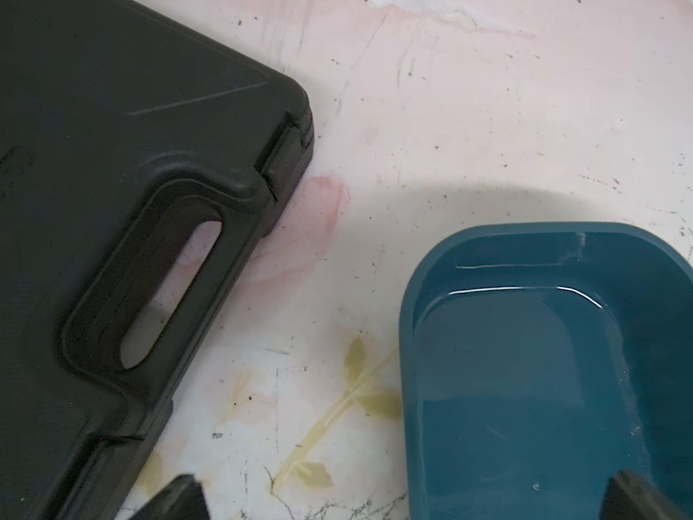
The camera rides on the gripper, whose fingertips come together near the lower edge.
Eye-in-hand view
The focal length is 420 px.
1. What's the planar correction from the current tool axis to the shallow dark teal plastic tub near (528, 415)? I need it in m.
right: 0.073, down: 0.101
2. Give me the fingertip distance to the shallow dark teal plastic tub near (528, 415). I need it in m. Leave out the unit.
0.174
